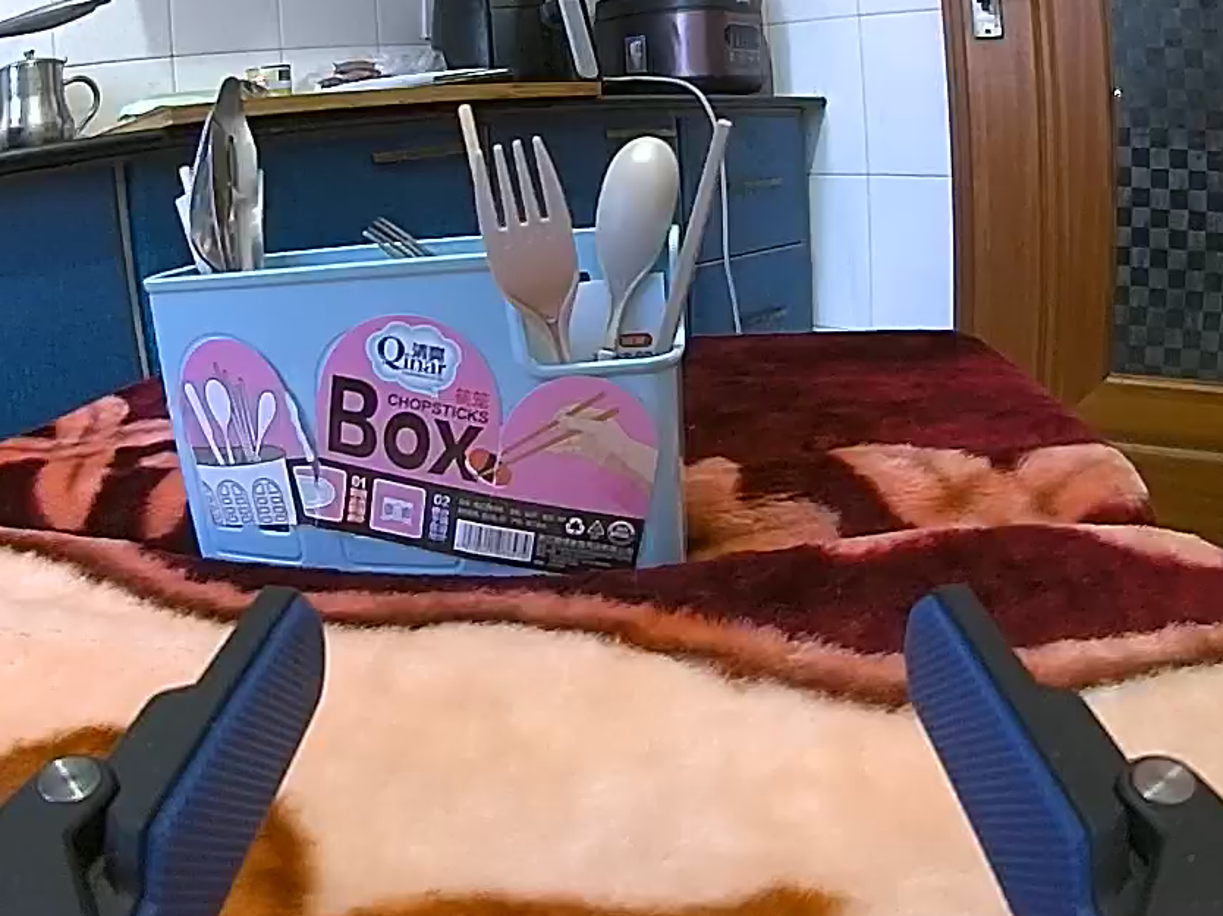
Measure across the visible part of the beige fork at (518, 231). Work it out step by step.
Actual size ≈ 2.6 cm
Endpoints: (483, 238), (571, 223)
Size in the image = √((571 − 483)² + (238 − 223)²) = 89 px
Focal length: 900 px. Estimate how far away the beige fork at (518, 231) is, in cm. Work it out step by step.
Distance from the camera = focal length × actual size / size in the image = 900 × 2.6 / 89 = 26.3 cm
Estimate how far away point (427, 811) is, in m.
0.178
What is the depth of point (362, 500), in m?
0.293
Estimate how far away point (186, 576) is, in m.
0.293
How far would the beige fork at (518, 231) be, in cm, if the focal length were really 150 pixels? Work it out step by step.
Distance from the camera = focal length × actual size / size in the image = 150 × 2.6 / 89 = 4.4 cm
